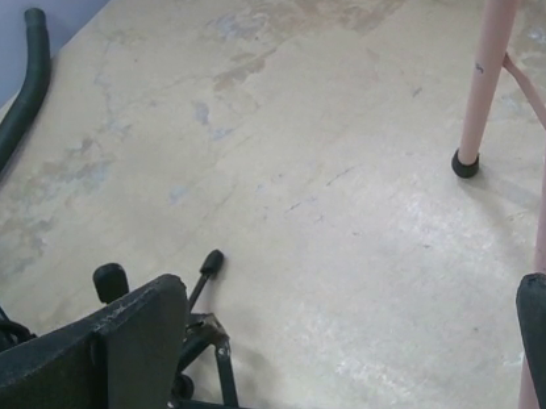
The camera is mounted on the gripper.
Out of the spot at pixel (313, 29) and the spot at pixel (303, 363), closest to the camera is the spot at pixel (303, 363).
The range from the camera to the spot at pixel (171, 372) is 5.6in.
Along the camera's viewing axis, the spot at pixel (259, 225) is 18.6in out.
